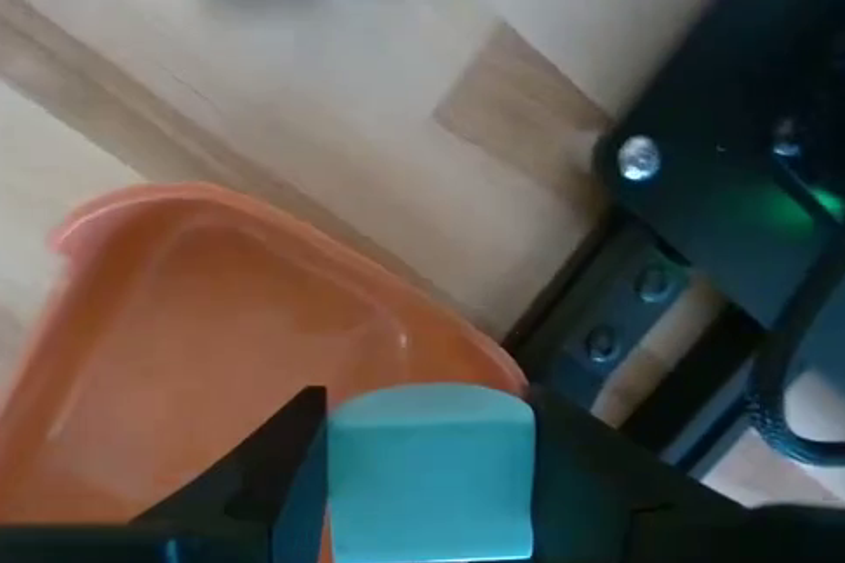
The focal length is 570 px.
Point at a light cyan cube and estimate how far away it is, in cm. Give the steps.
Pixel: (432, 442)
Edges: (432, 384), (432, 562)
Span in the image = 562 - 384 = 178 px
True span ~ 3.0 cm
Distance from the camera = focal length * true span / span in the image = 570 * 3.0 / 178 = 9.6 cm
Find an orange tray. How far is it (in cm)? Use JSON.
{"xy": [219, 310], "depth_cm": 16.0}
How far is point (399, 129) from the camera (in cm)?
15.2
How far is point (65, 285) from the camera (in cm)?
15.1
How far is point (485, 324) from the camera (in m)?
0.173
